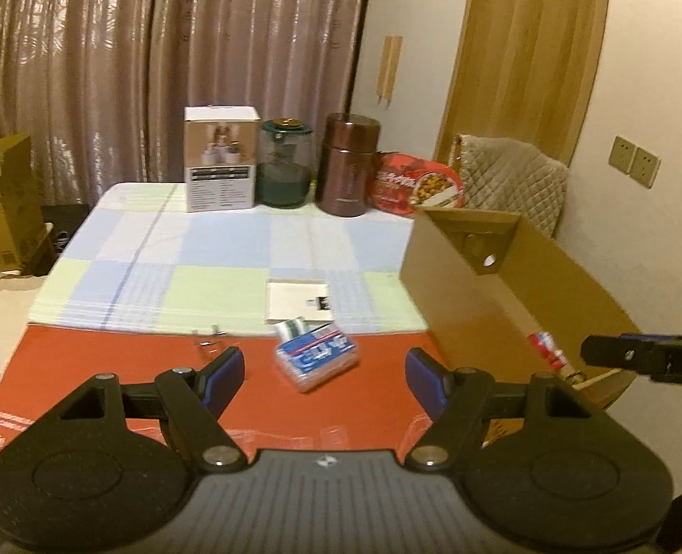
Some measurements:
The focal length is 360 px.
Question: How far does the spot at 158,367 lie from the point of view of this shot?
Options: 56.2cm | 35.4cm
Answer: 35.4cm

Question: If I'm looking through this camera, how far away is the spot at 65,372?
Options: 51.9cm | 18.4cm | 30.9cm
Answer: 30.9cm

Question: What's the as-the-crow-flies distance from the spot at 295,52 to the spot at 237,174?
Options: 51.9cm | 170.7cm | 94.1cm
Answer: 94.1cm

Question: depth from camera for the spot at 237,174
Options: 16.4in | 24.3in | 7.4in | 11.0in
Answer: 24.3in

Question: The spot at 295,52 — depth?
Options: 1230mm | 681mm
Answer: 1230mm

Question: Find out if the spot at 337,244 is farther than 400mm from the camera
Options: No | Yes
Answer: Yes

